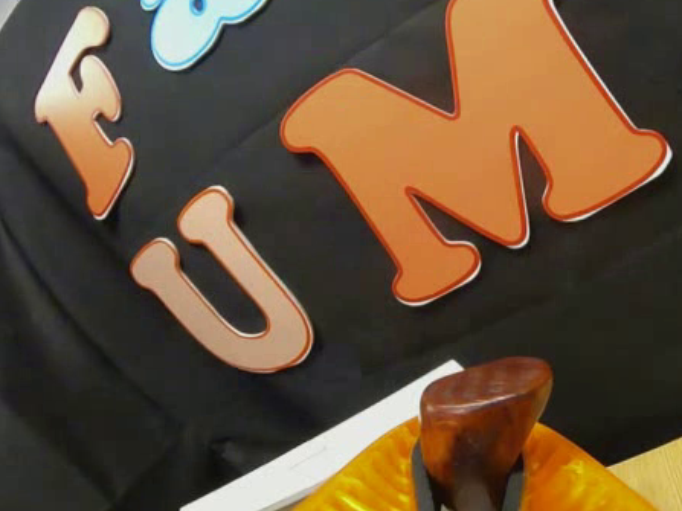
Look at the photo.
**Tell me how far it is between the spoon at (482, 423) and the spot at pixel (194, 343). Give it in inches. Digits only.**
32.2

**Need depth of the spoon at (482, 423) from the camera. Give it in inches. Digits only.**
3.7

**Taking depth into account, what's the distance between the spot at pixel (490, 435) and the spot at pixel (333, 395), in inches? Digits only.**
26.5

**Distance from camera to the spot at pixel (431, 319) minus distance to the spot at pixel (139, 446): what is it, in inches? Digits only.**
-8.7

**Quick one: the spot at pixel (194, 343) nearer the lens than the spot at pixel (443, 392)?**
no

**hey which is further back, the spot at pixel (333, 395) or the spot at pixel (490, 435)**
spot at pixel (333, 395)

